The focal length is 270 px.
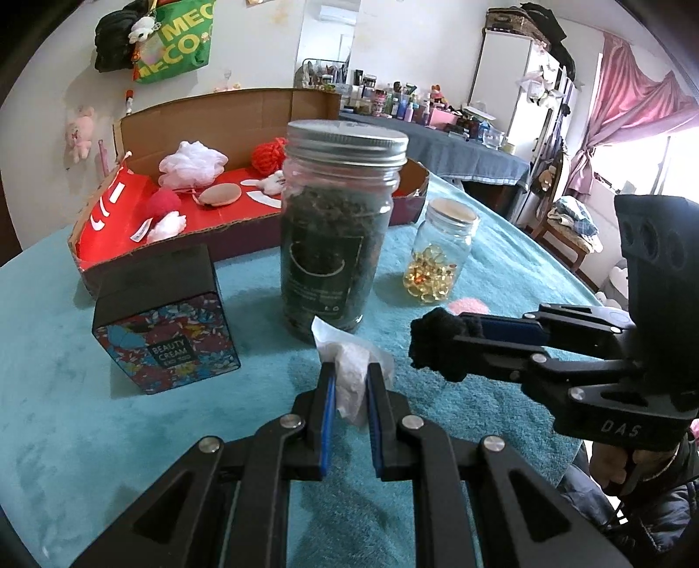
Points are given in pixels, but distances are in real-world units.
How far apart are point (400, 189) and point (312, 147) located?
24.2 centimetres

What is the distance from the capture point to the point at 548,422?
0.143m

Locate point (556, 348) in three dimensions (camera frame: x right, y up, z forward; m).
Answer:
(0.127, -0.028, 0.127)

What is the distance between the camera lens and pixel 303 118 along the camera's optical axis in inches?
14.61

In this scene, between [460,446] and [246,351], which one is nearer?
[460,446]

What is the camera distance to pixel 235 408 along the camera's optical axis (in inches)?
5.17

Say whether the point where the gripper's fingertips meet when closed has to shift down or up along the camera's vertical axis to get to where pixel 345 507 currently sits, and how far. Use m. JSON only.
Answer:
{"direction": "down", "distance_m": 0.065}

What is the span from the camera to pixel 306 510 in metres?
0.099

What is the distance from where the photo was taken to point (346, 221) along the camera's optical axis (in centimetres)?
11.4

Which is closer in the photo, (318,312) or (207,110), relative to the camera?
(318,312)

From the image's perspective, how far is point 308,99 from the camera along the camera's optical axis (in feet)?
1.148

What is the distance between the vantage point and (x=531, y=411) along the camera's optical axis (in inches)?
5.88

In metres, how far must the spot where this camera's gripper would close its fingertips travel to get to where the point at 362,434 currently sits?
0.037

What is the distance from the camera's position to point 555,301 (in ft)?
0.816

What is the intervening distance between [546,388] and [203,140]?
1.575 feet

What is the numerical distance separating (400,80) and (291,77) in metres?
0.679

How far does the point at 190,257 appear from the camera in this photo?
4.59 inches

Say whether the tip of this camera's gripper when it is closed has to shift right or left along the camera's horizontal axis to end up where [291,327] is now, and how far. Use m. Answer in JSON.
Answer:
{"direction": "left", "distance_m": 0.038}

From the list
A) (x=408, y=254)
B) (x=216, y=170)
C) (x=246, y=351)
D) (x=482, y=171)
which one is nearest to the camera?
(x=246, y=351)

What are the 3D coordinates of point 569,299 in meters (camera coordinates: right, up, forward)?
(0.281, 0.004, 0.260)

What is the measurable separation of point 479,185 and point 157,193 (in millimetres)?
1822

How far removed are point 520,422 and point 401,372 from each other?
9.4cm

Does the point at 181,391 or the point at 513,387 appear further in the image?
the point at 513,387

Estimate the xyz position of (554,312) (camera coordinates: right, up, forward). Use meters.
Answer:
(0.132, -0.006, 0.137)

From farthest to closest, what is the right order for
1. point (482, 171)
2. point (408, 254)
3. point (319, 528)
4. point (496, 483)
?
point (482, 171) > point (408, 254) > point (319, 528) > point (496, 483)

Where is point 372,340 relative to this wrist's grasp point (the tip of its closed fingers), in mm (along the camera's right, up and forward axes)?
(16, 9, 51)

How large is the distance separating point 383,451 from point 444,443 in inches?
0.72
